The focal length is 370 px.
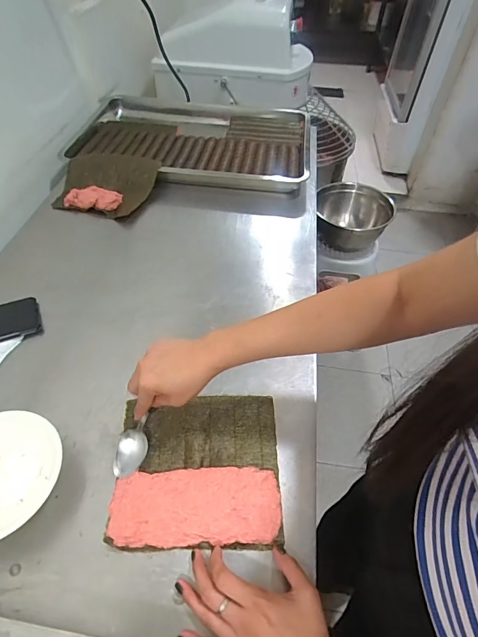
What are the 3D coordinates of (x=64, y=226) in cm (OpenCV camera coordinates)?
(-35.7, -18.7, 76.0)

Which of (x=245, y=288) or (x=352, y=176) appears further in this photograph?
(x=352, y=176)

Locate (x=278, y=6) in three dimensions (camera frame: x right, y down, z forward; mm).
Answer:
(119, -933, 1115)

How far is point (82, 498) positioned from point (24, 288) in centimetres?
38.6

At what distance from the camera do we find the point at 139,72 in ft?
4.09

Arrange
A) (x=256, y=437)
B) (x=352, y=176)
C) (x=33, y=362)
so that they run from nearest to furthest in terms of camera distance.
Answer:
1. (x=256, y=437)
2. (x=33, y=362)
3. (x=352, y=176)

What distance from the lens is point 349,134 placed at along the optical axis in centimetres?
143.1

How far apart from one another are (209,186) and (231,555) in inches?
29.23

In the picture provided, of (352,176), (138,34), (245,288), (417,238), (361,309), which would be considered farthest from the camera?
(352,176)

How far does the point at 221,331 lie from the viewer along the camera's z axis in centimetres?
41.8

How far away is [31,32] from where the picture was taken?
0.83 meters

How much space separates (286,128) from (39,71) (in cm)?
62.8

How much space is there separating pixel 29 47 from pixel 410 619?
3.957 ft

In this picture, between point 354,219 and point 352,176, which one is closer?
point 354,219

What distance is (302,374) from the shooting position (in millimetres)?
554

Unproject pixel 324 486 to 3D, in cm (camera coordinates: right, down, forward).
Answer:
(27.5, 54.0, 119.4)

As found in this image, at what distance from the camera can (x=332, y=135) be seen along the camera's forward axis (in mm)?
1381

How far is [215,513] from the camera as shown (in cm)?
42.4

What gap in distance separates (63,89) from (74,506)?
3.266 feet

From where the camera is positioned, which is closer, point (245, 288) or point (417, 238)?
point (245, 288)

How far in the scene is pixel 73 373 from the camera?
22.09 inches

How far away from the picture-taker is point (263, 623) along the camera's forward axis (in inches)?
13.31

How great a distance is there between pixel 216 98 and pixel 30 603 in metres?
1.36
